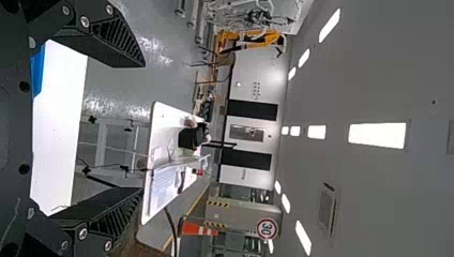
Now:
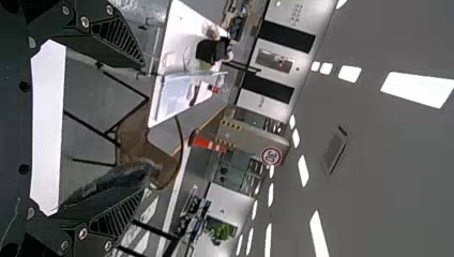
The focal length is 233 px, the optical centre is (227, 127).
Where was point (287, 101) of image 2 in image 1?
[268, 168]
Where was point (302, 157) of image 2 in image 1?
[298, 223]
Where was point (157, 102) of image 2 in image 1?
[149, 196]
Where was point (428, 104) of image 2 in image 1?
[391, 146]
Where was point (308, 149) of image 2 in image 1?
[301, 212]
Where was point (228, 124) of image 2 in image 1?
[215, 204]
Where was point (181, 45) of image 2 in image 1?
[165, 139]
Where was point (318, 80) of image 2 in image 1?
[291, 143]
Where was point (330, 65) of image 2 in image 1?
[298, 128]
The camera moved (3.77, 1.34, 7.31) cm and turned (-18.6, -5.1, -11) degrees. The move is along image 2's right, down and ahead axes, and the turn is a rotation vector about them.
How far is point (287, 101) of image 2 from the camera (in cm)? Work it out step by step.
In image 1: (268, 168)
Lens distortion: small
Corrected for the turn = (268, 168) rotated by (18.6, 5.1, 11) degrees = (288, 101)
Shift in x = 288 − 287 = 1 px, too small to triangulate
Estimated depth ≈ 925.4 cm
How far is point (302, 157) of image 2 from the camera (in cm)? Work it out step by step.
In image 1: (298, 223)
Lens distortion: small
Corrected for the turn = (298, 223) rotated by (18.6, 5.1, 11) degrees = (303, 157)
Shift in x = 303 − 302 = 1 px, too small to triangulate
Estimated depth ≈ 588.1 cm
